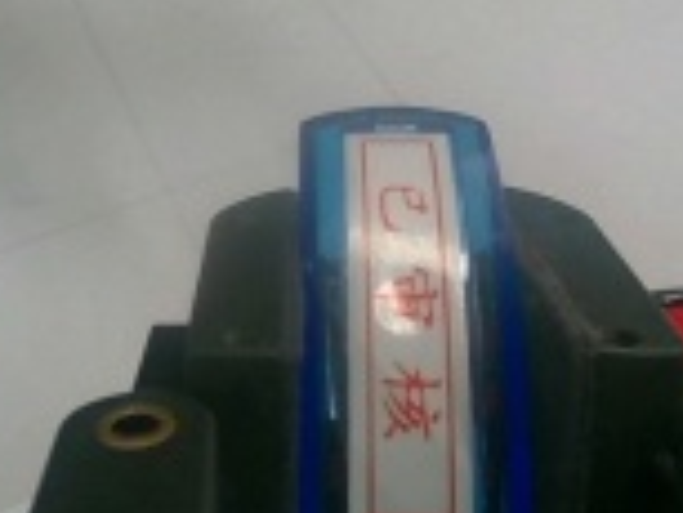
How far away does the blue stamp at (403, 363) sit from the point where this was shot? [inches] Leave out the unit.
3
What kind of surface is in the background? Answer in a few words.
A pale surface with thin lines
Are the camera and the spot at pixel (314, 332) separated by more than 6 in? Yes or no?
no
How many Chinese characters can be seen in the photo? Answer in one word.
Three
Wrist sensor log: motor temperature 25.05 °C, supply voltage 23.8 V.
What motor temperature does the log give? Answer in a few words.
25.05 °C
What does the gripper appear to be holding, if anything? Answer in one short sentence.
It appears to be holding a shiny blue object with a white label.
